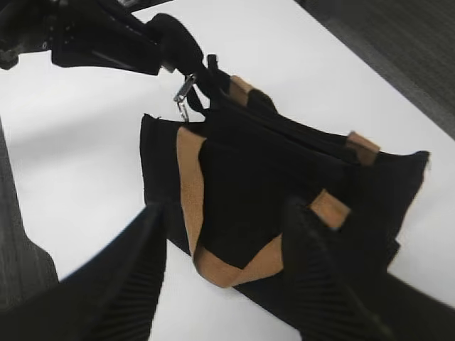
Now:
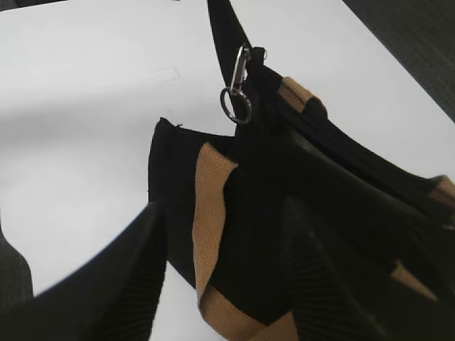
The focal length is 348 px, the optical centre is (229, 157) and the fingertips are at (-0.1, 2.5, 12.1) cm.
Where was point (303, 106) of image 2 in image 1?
[246, 97]
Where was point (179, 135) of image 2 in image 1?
[160, 124]
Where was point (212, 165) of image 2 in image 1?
[187, 141]
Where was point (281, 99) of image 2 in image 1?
[225, 97]
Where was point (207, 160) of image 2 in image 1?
[184, 138]
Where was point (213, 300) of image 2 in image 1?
[205, 258]
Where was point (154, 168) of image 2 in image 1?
[145, 153]
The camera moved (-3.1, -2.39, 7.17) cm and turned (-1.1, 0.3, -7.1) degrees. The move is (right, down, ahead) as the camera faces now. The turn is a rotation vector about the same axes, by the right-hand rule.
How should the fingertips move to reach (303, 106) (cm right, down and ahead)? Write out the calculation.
Same point in image 1: (246, 97)
Lens distortion: small
Without the rotation = (246, 97) rotated by (1.1, -0.3, 7.1) degrees = (252, 93)
Shift in x = 252 − 303 = -51 px
Pixels from centre = 252 − 229 = 23 px
Depth = (focal length × move right − pixels from centre × move ahead) / shift = (348 × (-3.1) − 23 × 7.17) / (-51) = (-1078.8 − 164.91) / (-51) = -1243.71 / (-51) = 24.4 cm
Right of the camera = (x − centre x) × depth / focal length = (303 − 229) × 24.4 / 348 = 5.2 cm
Down from the camera = (y − centre y) × depth / focal length = (106 − 157) × 24.4 / 348 = -3.6 cm
From the fingertips = (right, down, depth) − fingertips = (5.2, -3.6, 24.4) − (-0.1, 2.5, 12.1) = (5.3, -6.1, 12.3) cm
Between the fingers? no
